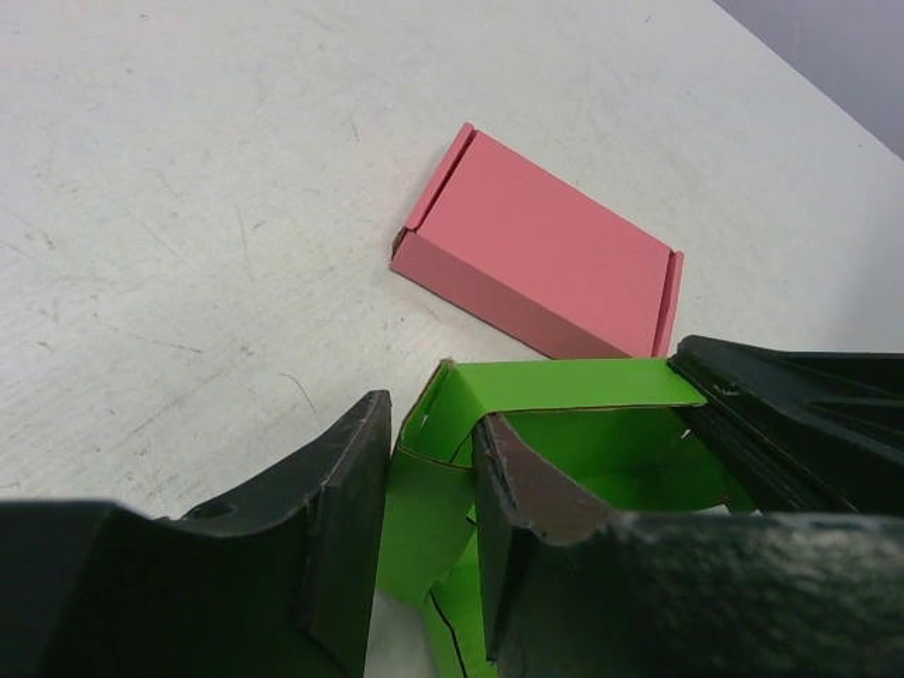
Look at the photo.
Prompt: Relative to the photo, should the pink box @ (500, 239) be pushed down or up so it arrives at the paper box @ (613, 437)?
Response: down

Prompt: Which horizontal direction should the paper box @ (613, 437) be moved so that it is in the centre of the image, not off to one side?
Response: left

